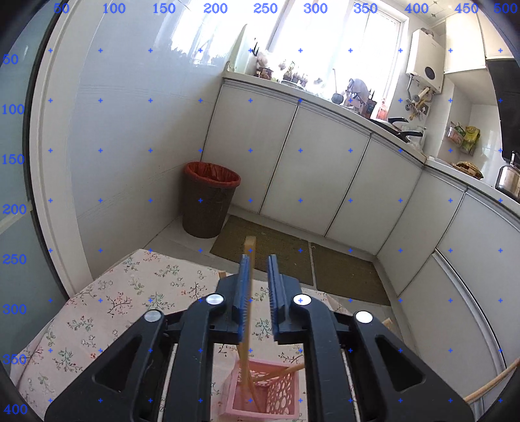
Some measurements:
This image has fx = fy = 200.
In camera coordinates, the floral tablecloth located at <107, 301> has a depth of 25cm.
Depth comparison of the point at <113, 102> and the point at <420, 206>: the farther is the point at <420, 206>.
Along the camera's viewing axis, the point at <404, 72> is 101cm out.
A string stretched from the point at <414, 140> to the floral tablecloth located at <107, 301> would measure 179cm.
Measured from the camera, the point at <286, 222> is 113cm away.
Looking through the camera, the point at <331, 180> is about 99cm away.
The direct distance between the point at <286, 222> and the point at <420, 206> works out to 78cm.
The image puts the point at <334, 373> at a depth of 4cm.
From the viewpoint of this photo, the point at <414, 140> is 109cm away.
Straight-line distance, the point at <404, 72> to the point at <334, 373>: 195cm.
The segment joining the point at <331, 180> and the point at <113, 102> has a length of 98cm.
